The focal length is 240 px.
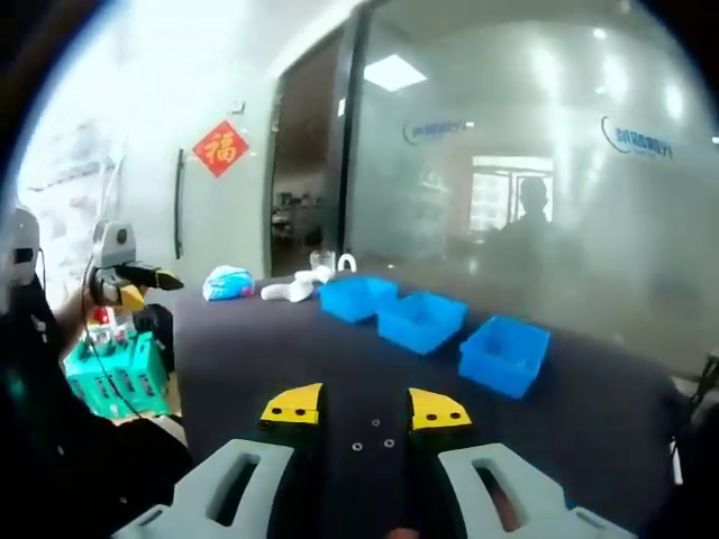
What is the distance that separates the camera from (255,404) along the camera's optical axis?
0.23 m

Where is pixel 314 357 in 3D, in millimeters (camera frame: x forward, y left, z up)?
(352, 90, -126)

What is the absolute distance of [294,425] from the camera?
0.07m

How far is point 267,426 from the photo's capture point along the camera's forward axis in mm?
66

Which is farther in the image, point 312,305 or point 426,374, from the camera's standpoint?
point 312,305

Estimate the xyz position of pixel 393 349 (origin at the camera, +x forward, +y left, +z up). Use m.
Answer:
(0.391, -0.038, -0.123)

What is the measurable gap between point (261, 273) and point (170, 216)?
2.854 ft

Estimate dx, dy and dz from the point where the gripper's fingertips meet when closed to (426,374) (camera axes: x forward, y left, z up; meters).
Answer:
(0.195, -0.069, -0.087)

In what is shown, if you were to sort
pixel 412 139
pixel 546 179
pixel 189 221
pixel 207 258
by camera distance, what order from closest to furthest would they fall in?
pixel 546 179, pixel 412 139, pixel 189 221, pixel 207 258

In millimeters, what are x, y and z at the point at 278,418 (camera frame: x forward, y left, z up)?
(71, 34, -51)

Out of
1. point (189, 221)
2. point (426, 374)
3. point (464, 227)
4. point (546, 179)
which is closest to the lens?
point (426, 374)

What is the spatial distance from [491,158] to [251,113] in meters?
1.70

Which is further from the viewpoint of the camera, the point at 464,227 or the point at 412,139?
the point at 412,139

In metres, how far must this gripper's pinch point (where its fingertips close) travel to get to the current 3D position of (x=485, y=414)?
0.20

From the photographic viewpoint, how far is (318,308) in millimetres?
551

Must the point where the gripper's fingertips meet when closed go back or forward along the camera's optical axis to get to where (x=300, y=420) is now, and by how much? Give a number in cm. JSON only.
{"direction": "back", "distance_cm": 5.6}

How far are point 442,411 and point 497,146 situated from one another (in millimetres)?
680

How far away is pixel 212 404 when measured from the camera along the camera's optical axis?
21.3 cm

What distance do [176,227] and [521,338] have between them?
1.90m

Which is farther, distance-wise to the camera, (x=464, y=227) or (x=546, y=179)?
(x=464, y=227)

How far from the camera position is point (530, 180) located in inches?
18.70

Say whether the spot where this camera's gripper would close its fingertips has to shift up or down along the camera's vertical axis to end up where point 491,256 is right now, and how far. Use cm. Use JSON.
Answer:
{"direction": "up", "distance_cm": 11.3}

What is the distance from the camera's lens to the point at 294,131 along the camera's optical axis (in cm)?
132.4

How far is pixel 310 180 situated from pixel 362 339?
1.20m

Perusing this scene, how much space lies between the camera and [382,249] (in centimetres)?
88.3

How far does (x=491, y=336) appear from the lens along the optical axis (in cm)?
38.6

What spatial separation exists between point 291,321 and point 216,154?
156.3cm
